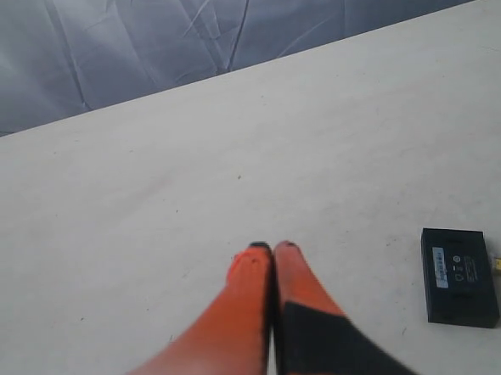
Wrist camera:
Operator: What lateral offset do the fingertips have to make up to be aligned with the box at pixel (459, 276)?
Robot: I'd say 6.4 in right.
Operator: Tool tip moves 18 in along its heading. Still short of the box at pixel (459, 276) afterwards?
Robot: No
